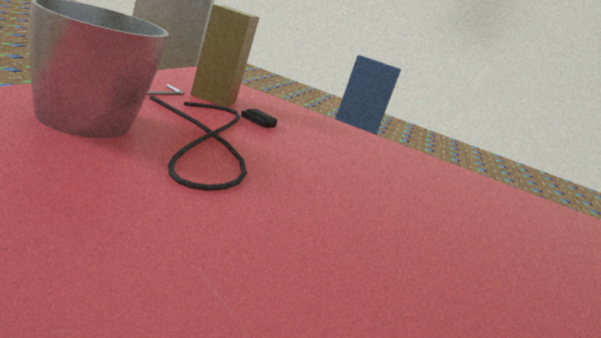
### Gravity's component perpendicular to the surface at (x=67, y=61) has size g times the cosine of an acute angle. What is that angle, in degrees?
82

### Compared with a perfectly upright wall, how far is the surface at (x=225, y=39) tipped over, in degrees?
0

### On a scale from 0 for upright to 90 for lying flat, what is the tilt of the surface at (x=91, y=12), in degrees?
3

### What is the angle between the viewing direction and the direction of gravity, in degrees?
70

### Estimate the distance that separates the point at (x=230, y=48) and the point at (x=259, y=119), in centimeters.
8.9

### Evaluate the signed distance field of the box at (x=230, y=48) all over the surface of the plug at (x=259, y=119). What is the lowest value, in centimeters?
2.7

